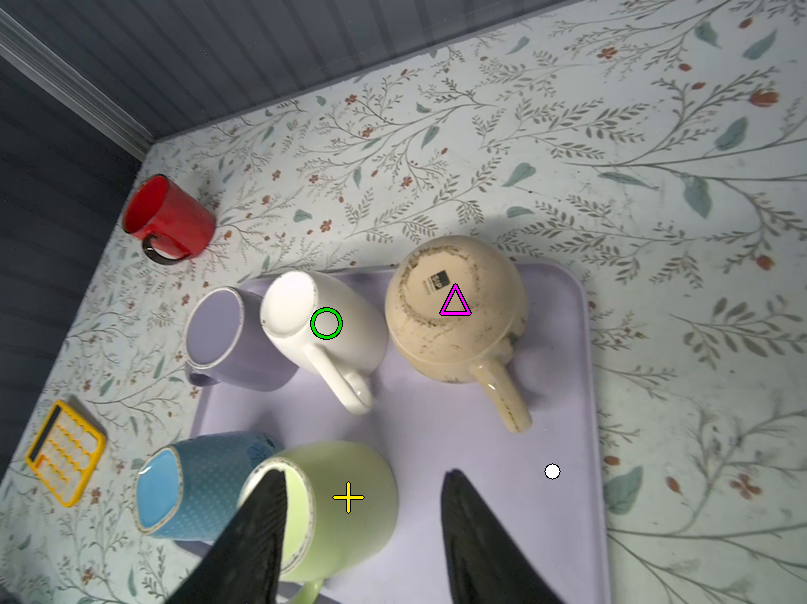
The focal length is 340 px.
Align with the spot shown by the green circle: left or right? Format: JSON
{"value": "left"}

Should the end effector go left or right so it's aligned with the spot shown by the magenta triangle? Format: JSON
{"value": "right"}

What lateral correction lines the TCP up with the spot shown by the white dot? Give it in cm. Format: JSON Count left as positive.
{"left_cm": -13.1}

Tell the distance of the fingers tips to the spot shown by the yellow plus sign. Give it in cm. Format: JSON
{"value_cm": 14.3}

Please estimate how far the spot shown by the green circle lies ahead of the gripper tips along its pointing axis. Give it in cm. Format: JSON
{"value_cm": 15.4}

